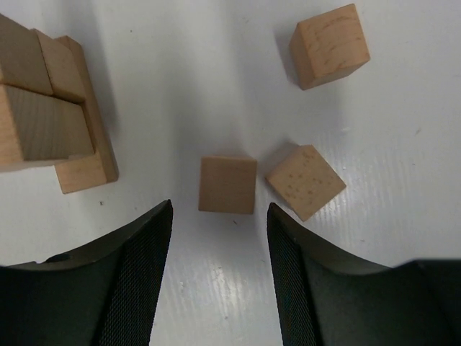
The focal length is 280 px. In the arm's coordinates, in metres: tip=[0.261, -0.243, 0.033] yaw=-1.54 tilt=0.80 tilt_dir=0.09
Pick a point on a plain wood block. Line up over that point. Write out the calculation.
Plain wood block: pixel (61, 68)
Spot straight below the gripper: (218, 208)
Offset right in the picture: about -0.084 m
Offset up in the picture: about 0.074 m
Picture right, in the arm's axes = (cos(yaw), sin(yaw)) = (cos(-1.54), sin(-1.54)) = (0.031, -1.000)
Picture up, in the arm's axes = (-sin(yaw), cos(yaw)) = (1.000, 0.031)
Move = offset right * picture right + offset up * picture up = -0.084 * (0.031, -1.000) + 0.074 * (1.000, 0.031) = (0.071, 0.086) m
Target = tip + move = (0.261, -0.243) + (0.071, 0.086) = (0.332, -0.157) m
Length of the move = sqrt(0.071^2 + 0.086^2) = 0.112 m
Lined up to begin with (within 0.02 m)? 0.112 >= 0.02, so no
